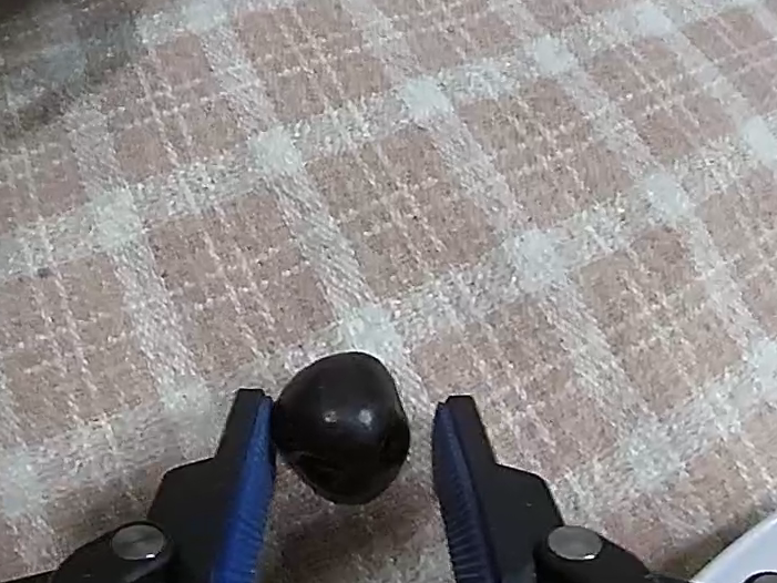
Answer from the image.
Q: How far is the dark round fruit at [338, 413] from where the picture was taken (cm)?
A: 10.9 centimeters
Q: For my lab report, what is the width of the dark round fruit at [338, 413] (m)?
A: 0.024 meters
